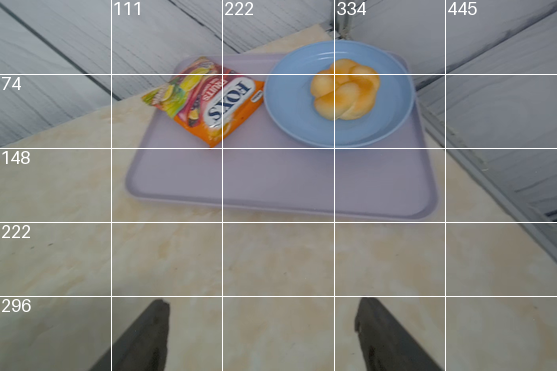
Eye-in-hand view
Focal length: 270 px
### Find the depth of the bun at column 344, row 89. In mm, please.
Around 333 mm

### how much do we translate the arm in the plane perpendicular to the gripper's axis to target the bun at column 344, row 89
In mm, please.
99 mm to the right, then 4 mm up

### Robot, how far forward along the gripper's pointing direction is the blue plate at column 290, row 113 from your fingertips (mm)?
Around 281 mm

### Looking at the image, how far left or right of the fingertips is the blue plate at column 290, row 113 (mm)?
35 mm to the right

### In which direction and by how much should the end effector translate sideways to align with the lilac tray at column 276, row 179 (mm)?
15 mm to the right

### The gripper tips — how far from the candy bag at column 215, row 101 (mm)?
Around 296 mm

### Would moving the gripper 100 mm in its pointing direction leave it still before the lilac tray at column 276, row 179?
Yes

